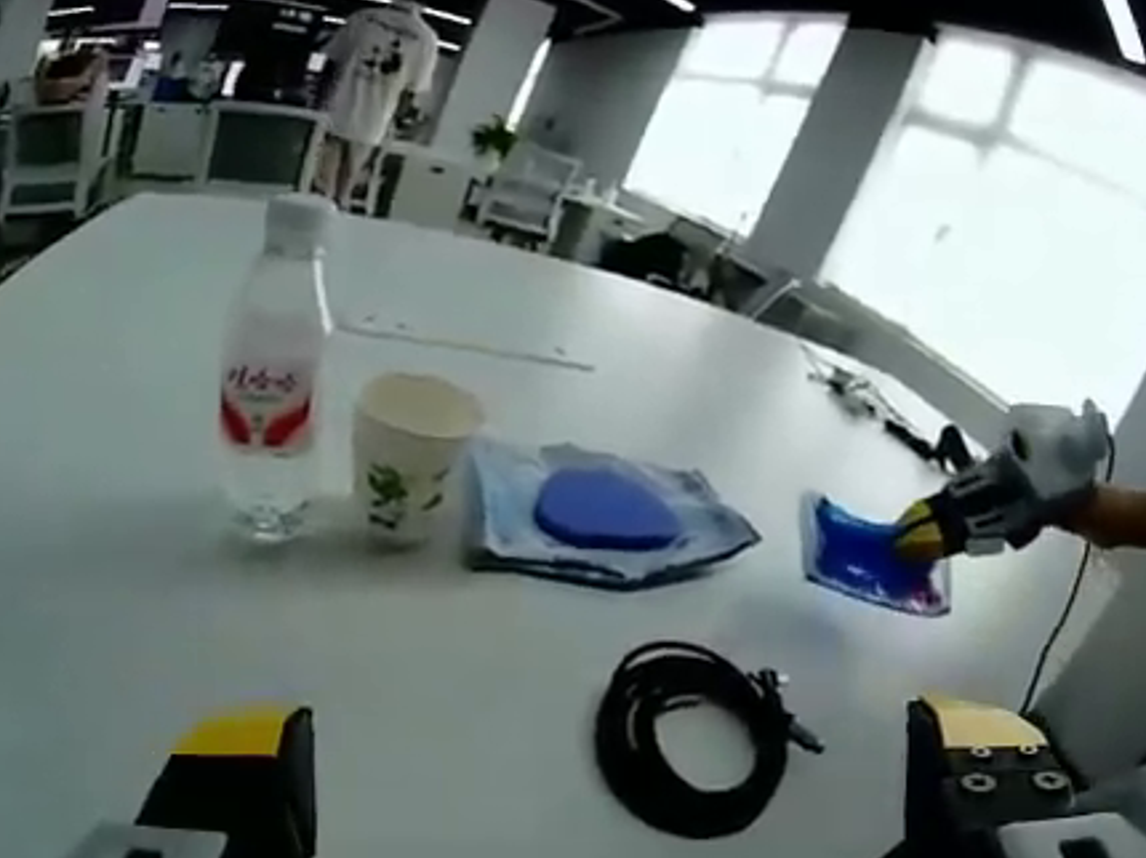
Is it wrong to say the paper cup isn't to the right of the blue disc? no
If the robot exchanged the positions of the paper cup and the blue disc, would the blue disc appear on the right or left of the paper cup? left
